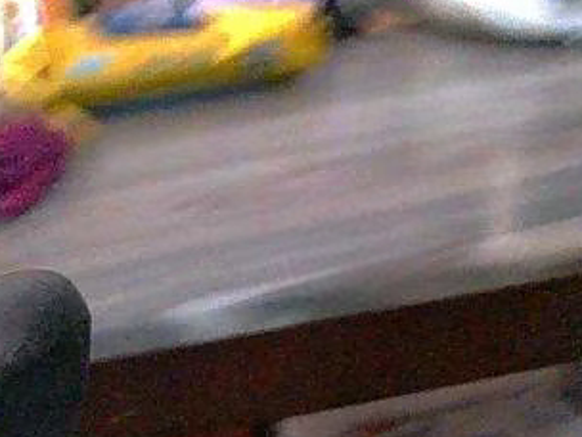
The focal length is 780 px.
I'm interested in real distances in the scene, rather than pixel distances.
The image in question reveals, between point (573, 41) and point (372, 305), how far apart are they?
0.49 m

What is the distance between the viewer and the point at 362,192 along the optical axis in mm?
400

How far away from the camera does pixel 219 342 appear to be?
30.5 centimetres

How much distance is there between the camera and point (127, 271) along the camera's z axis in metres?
0.33

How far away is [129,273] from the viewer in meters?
0.33

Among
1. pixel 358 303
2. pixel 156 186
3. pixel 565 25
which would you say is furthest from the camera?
pixel 565 25

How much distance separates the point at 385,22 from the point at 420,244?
0.55m

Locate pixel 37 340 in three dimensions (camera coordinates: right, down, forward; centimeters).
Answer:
(-2.7, 1.3, 8.2)

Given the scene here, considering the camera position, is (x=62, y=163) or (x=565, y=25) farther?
(x=565, y=25)

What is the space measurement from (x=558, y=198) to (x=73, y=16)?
526 millimetres

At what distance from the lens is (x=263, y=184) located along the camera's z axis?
0.42 metres

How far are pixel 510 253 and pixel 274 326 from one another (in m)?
0.10

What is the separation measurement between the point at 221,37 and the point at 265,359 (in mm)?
349

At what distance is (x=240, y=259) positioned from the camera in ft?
1.10

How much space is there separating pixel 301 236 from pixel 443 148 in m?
0.14

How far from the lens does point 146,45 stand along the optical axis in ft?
1.91

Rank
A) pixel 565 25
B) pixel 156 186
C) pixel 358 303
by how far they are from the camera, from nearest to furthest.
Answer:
pixel 358 303, pixel 156 186, pixel 565 25

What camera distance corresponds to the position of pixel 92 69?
56.1cm

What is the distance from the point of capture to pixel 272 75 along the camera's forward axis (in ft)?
2.05

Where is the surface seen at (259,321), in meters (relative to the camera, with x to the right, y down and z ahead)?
(-0.012, 0.041, 0.305)

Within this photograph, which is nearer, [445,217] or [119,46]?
[445,217]

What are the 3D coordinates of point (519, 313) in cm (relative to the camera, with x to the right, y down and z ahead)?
(9.8, 4.1, 33.0)
